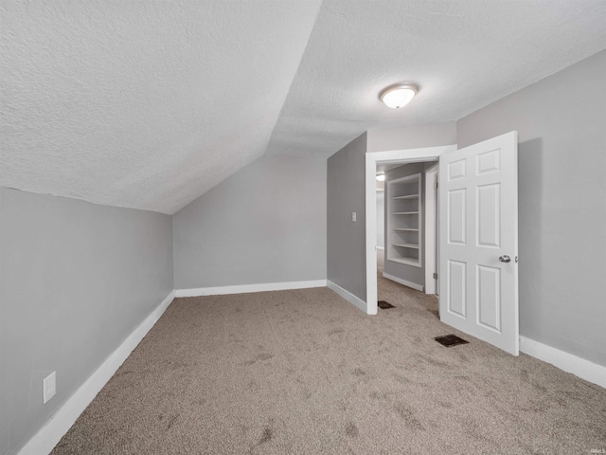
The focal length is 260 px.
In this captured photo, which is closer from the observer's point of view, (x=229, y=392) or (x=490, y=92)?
(x=229, y=392)

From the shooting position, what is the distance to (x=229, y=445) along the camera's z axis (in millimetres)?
1307

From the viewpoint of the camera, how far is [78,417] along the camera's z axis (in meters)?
1.48

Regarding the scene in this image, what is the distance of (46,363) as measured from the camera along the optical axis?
50.4 inches

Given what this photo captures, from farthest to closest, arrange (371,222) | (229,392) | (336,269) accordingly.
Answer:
(336,269) → (371,222) → (229,392)

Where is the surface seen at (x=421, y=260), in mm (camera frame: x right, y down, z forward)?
(2005, 551, 4379)

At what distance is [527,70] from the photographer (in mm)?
1972

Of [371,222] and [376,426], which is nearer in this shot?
[376,426]

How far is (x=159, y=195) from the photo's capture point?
2607 millimetres

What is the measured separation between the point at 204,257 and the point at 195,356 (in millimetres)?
2119

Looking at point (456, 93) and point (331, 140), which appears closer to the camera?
point (456, 93)

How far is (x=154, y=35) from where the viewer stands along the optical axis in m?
0.92

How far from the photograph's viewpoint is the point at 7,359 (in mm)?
1062

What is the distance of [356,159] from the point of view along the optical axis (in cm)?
348

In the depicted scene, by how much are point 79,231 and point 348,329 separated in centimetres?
242

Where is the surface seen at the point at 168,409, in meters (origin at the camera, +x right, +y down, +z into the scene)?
(-0.81, 1.09, 1.55)

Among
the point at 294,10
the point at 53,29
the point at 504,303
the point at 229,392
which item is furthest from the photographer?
the point at 504,303

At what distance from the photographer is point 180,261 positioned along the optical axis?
4031mm

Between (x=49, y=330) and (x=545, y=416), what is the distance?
2.74 meters

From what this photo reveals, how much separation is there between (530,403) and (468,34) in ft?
7.49

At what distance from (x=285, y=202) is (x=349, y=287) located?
5.76 ft

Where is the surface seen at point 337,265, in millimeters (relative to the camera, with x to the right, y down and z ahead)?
(555, 615, 4164)

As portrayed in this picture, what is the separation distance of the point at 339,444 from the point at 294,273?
320cm
